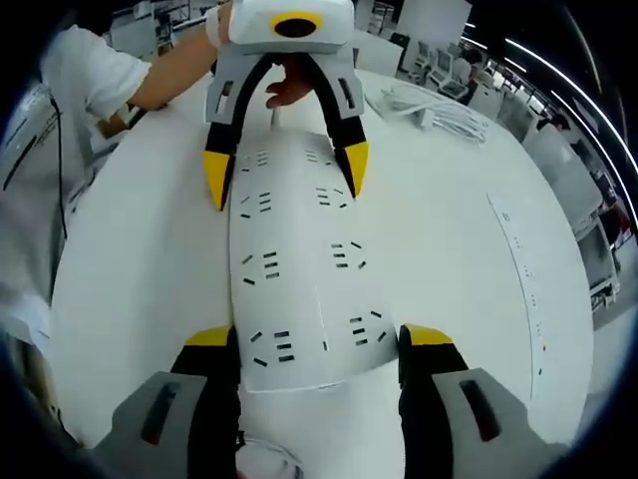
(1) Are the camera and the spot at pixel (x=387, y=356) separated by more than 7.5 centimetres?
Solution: yes
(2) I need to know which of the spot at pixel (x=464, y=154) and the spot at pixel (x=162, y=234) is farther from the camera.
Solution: the spot at pixel (x=464, y=154)
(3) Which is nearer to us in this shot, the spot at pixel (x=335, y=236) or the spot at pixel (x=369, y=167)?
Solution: the spot at pixel (x=335, y=236)
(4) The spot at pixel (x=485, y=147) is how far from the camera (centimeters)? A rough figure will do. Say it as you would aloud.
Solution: thirty-two centimetres
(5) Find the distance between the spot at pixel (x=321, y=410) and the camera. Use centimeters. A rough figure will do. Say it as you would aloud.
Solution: ten centimetres
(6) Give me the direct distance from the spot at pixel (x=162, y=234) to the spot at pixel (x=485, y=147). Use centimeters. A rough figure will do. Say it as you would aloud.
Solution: fifty-six centimetres
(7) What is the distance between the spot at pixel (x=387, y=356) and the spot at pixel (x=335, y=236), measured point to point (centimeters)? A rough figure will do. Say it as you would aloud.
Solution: eight centimetres
